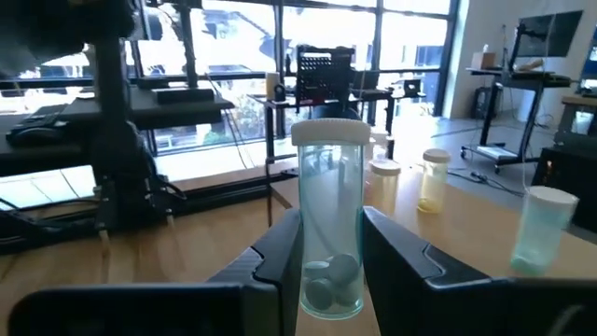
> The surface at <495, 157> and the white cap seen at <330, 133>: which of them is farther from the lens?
the surface at <495, 157>
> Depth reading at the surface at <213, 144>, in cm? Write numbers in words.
three hundred sixty-seven centimetres
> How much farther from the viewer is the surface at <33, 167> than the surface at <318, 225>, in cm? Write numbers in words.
sixty-eight centimetres
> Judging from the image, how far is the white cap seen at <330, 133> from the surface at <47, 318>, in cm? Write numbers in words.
eight centimetres
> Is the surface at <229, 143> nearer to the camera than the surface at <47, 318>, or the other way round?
the surface at <47, 318>
